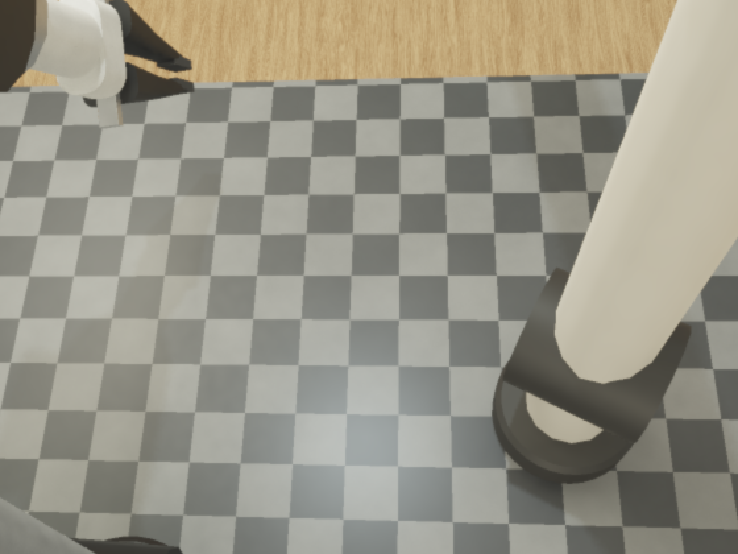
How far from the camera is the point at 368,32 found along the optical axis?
194.1cm

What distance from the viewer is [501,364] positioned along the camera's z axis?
0.650 m

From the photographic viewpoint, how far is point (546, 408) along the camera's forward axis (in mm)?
554

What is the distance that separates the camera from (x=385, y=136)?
748mm

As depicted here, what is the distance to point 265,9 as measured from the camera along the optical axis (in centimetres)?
198.7

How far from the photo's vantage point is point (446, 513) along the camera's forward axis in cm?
60.2

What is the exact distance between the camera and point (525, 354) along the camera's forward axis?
0.495m

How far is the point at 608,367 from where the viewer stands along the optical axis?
0.463 metres

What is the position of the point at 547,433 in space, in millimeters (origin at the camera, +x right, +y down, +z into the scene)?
(122, 107, 587)

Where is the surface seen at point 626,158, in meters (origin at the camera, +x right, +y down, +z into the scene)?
(0.103, -0.047, 0.345)

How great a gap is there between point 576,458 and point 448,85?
35.8 cm

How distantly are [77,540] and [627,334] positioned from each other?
0.334 meters

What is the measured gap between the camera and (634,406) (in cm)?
47.8

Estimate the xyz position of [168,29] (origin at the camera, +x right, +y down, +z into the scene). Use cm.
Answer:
(-47.0, -57.8, 197.4)
